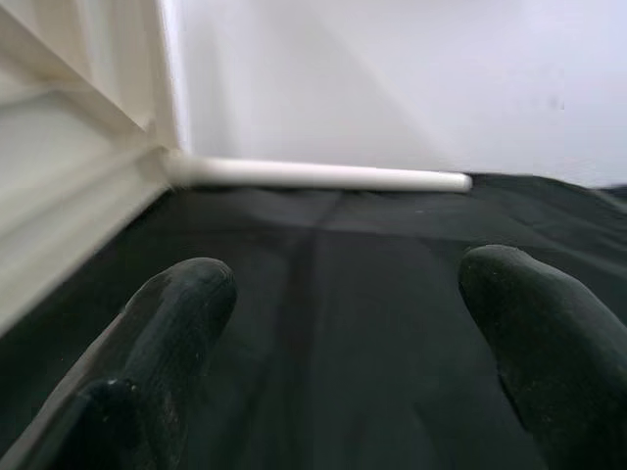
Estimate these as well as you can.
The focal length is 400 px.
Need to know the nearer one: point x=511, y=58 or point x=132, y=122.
Point x=132, y=122.
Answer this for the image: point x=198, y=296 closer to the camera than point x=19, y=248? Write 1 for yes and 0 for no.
1
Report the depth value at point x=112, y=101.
35.4 cm.
